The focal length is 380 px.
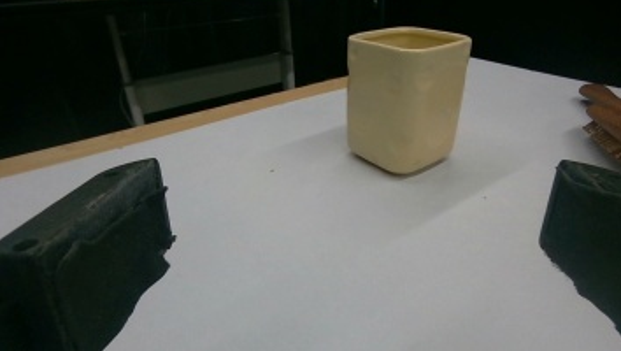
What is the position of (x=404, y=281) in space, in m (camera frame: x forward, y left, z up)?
(0.228, -0.058, -0.065)

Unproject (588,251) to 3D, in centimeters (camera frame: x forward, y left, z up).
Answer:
(7.7, -5.9, -1.6)

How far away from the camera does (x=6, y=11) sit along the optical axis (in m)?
0.896

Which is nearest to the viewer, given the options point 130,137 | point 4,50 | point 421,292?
point 421,292

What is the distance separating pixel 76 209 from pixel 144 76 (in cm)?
178.2

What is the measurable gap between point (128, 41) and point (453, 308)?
1674 mm

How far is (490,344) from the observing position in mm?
188

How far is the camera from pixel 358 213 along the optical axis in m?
0.293

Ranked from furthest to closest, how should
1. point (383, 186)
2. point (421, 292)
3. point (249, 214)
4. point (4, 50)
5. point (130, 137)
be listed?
point (4, 50), point (130, 137), point (383, 186), point (249, 214), point (421, 292)

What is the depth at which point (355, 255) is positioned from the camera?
9.88 inches

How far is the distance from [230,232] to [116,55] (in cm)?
146.3

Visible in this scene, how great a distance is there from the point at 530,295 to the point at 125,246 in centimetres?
22.3

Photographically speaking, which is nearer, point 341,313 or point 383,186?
point 341,313

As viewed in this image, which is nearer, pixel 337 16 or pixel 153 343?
pixel 153 343

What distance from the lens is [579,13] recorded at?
0.704 meters

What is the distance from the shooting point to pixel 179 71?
175.2cm

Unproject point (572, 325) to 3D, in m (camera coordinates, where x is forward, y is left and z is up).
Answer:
(0.196, -0.143, -0.081)

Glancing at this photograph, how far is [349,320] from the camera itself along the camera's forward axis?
20.5 cm

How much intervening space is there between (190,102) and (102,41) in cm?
41.4

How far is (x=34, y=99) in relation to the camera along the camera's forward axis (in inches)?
56.43

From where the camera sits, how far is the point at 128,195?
0.080 m

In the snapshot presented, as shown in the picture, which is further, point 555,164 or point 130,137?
point 130,137

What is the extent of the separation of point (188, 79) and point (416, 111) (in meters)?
1.592
